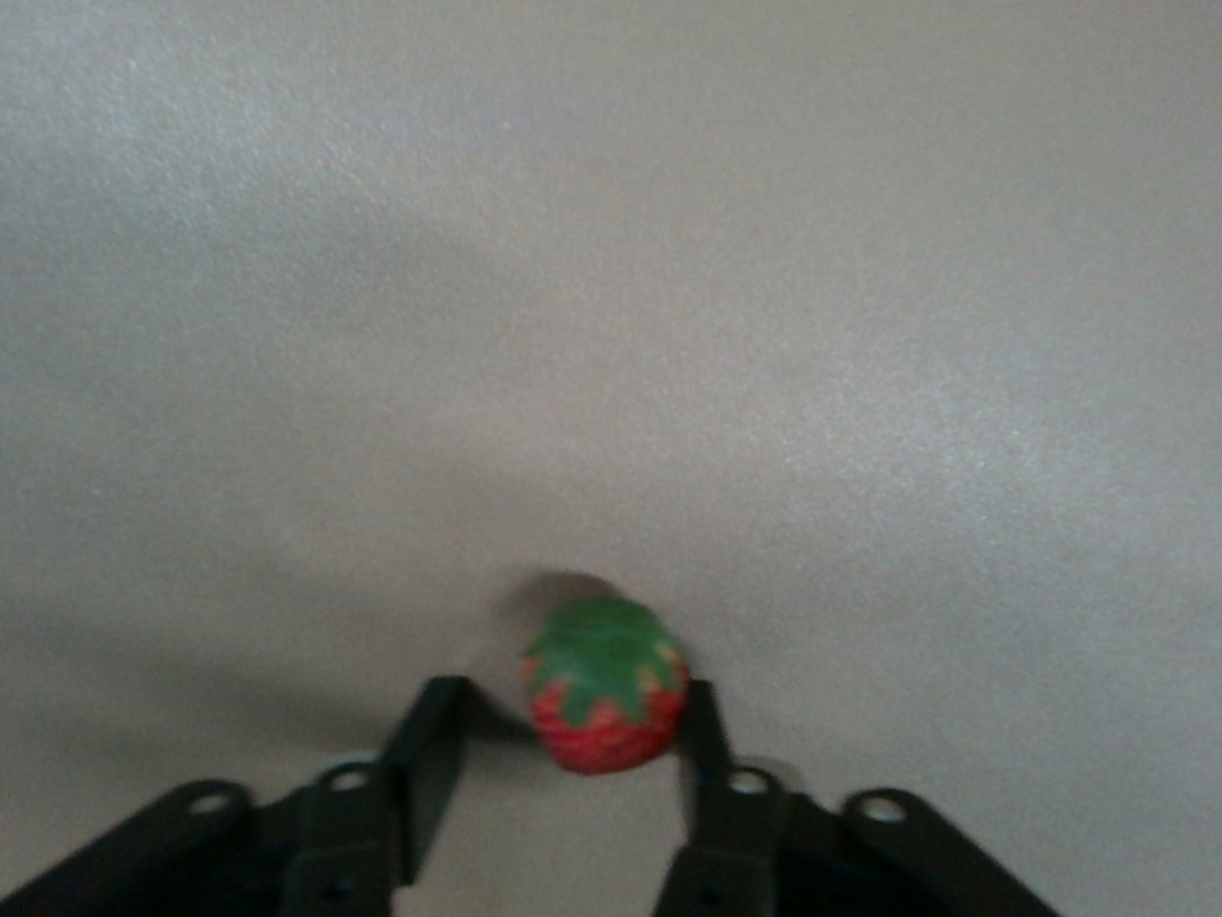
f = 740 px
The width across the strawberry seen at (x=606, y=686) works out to 31 mm.
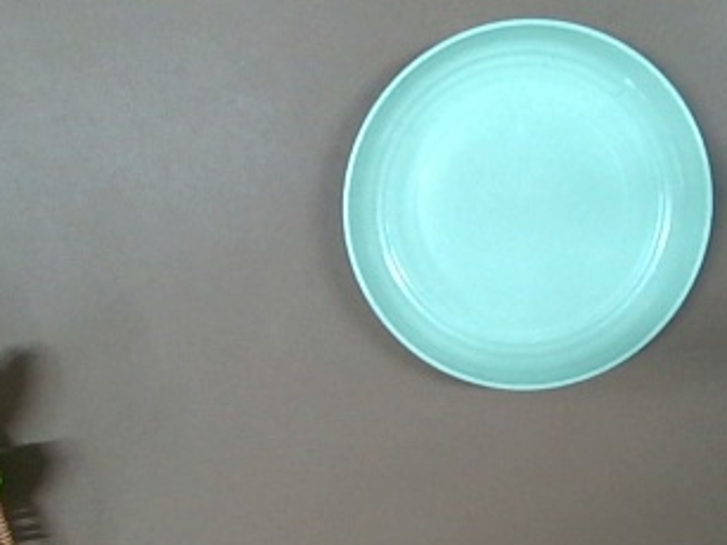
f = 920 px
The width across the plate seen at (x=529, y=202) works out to 202 mm.
